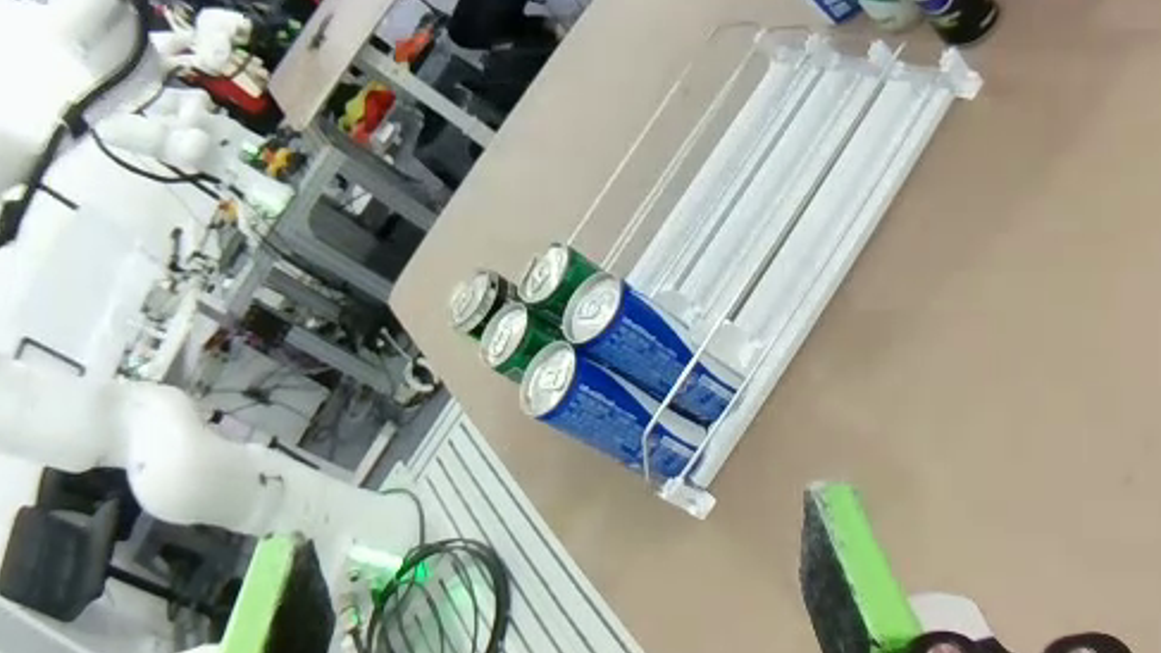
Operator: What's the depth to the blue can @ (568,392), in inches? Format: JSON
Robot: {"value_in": 20.8}
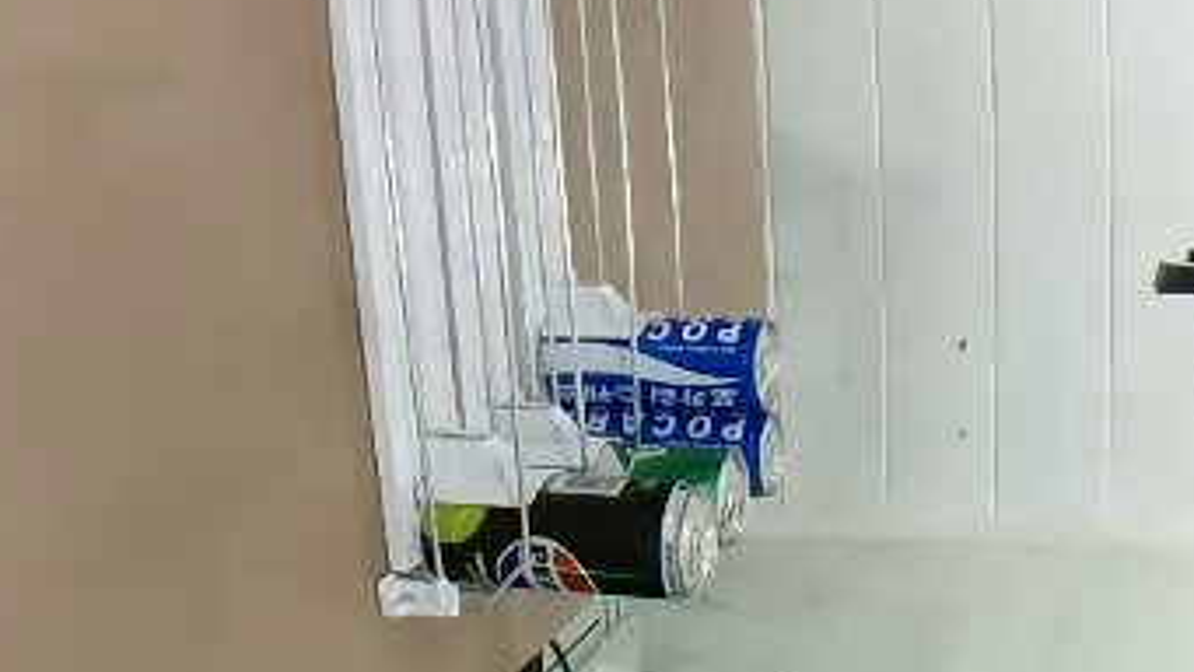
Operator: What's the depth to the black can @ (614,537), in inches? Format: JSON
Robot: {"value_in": 22.2}
